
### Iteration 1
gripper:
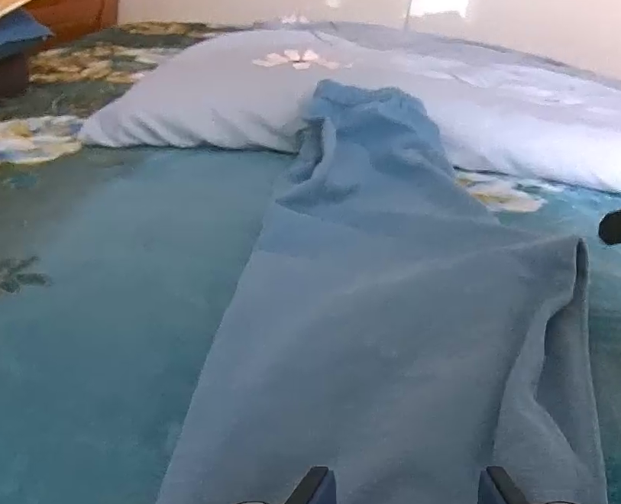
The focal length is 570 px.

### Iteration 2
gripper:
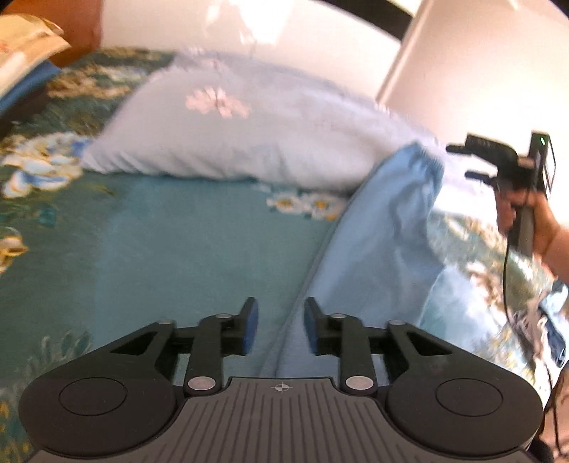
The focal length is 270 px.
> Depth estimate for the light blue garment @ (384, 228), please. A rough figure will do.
Along the camera's viewing axis, the light blue garment @ (384, 228) is 0.42 meters out.
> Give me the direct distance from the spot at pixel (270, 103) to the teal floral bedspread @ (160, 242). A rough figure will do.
The teal floral bedspread @ (160, 242) lies at a distance from the spot at pixel (270, 103) of about 0.43 meters.
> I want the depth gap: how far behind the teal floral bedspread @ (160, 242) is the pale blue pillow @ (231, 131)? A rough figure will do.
With the teal floral bedspread @ (160, 242) set to zero depth, the pale blue pillow @ (231, 131) sits at 0.10 meters.
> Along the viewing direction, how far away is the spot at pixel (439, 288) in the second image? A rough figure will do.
The spot at pixel (439, 288) in the second image has a depth from the camera of 0.36 meters.
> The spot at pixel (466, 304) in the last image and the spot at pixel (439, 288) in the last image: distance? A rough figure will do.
Taking depth into account, the spot at pixel (466, 304) in the last image and the spot at pixel (439, 288) in the last image are 0.06 meters apart.
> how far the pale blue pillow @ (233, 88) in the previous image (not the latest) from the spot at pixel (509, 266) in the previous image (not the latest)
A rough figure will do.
The pale blue pillow @ (233, 88) in the previous image (not the latest) and the spot at pixel (509, 266) in the previous image (not the latest) are 0.37 meters apart.
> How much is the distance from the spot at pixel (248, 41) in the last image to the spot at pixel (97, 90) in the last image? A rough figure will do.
Taking depth into account, the spot at pixel (248, 41) in the last image and the spot at pixel (97, 90) in the last image are 1.20 meters apart.
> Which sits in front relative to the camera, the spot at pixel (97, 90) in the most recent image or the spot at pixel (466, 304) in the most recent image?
Looking at the spot at pixel (97, 90) in the most recent image and the spot at pixel (466, 304) in the most recent image, what sits nearer the lens is the spot at pixel (466, 304) in the most recent image.
